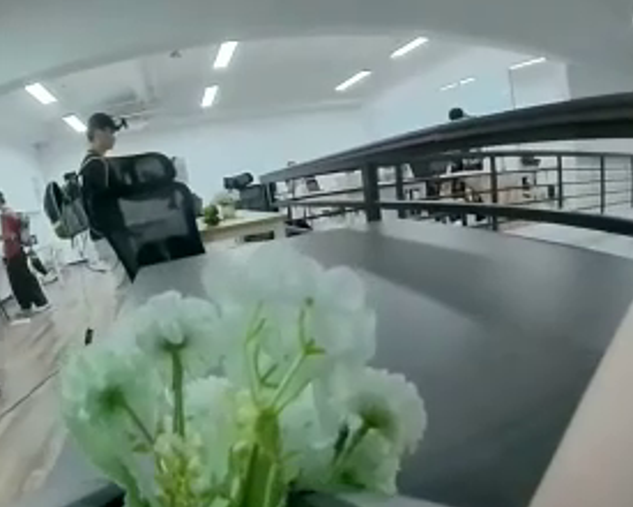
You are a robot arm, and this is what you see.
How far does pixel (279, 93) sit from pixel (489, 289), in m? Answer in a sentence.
A straight line from pixel (489, 289) to pixel (279, 93) would be 5.501 metres long.
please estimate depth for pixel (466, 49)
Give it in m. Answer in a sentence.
In this image, the depth of pixel (466, 49) is roughly 5.528 metres.
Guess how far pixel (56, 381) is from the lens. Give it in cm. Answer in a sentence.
The estimated depth of pixel (56, 381) from the camera is 173.6 centimetres.
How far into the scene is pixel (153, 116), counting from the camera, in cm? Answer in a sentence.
In this image, the depth of pixel (153, 116) is roughly 472.1 centimetres.
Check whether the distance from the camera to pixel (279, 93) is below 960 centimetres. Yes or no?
yes
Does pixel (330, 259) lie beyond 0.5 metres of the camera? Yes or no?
yes
